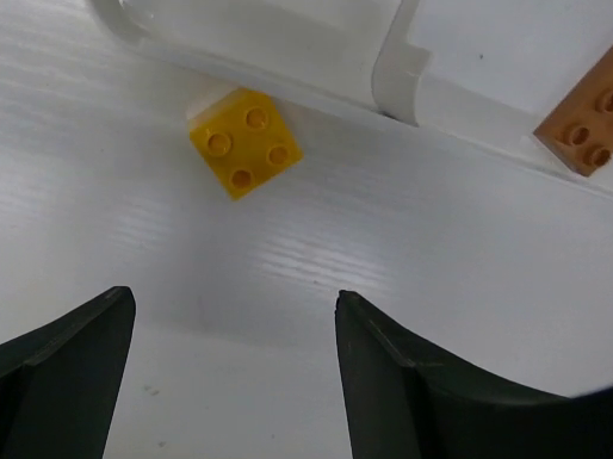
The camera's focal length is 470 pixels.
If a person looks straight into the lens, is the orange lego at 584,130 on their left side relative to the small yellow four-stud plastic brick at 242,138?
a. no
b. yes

b

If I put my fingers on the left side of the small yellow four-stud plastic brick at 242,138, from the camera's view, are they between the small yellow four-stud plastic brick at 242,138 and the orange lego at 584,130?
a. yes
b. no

b

